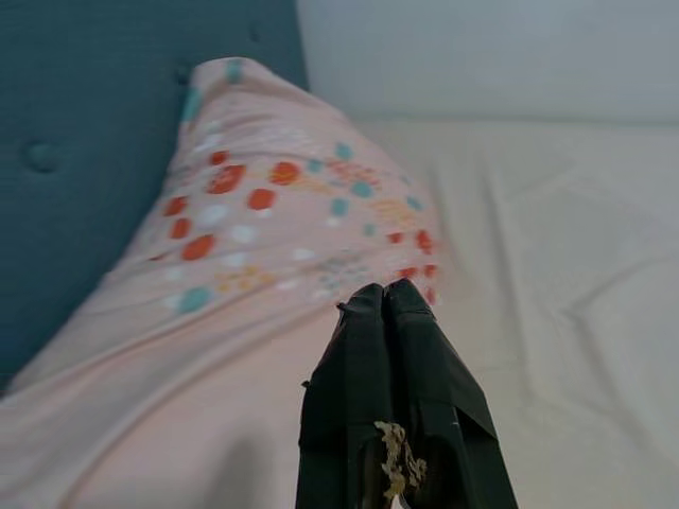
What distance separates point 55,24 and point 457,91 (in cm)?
72.3

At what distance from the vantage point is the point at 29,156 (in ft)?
1.076

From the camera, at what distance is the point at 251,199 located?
421 mm

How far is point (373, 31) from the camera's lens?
2.767ft

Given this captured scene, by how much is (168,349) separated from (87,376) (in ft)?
0.167

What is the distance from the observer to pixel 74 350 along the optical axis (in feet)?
0.993

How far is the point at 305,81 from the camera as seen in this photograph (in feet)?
2.910

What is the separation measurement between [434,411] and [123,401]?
0.259 metres

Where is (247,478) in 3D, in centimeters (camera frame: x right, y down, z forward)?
(-5.5, 13.9, 26.1)

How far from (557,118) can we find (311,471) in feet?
3.200

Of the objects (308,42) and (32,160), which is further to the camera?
(308,42)

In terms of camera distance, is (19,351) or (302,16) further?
(302,16)

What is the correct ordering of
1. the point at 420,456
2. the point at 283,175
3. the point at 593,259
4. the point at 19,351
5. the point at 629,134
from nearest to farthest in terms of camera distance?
the point at 420,456
the point at 19,351
the point at 283,175
the point at 593,259
the point at 629,134

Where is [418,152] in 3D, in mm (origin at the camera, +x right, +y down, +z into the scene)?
(152, -184, 815)

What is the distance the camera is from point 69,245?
0.366m

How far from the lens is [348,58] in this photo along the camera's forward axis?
0.880 metres

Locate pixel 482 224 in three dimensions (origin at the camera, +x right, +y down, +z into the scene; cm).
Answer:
(21.4, -3.8, 64.0)

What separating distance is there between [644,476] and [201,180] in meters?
0.484

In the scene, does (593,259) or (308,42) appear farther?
(308,42)

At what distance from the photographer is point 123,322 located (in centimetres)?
31.5

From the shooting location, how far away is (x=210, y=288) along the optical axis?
34.0 centimetres

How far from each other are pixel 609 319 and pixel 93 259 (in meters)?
0.543

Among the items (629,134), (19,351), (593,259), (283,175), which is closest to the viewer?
(19,351)
